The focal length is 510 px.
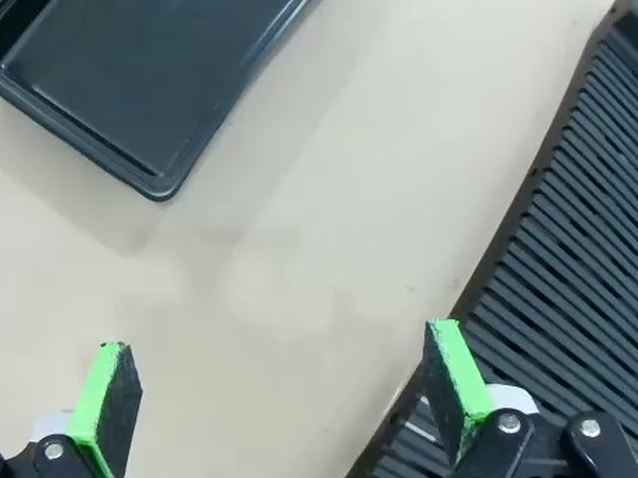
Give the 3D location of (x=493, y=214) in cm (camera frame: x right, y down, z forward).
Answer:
(10.2, -1.4, 28.6)

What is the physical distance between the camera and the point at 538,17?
0.308m

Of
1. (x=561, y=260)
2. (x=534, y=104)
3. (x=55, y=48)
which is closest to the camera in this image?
(x=55, y=48)

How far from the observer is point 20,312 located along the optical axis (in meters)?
0.223

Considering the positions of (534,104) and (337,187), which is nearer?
(337,187)

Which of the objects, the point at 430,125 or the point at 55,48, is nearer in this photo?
the point at 55,48

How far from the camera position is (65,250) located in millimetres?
231

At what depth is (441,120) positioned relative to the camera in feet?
0.927

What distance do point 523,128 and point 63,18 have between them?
278 mm

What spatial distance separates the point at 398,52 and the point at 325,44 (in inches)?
1.73

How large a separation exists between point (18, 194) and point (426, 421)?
0.777 ft

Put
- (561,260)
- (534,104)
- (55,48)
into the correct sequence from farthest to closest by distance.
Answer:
(534,104), (561,260), (55,48)

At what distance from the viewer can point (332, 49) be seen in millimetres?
270

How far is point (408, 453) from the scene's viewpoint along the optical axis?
243 millimetres

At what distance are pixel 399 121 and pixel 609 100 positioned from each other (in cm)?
15.0

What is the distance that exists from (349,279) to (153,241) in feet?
0.331

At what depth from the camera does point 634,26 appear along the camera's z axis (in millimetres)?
281

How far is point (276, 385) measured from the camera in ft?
0.821

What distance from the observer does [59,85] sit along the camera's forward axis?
0.763ft

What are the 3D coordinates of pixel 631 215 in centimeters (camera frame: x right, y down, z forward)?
(20.3, -1.2, 28.7)

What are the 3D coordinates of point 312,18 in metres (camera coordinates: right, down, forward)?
(-0.003, -0.124, 0.269)

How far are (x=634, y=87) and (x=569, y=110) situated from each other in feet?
0.221

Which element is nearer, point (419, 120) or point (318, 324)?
point (318, 324)
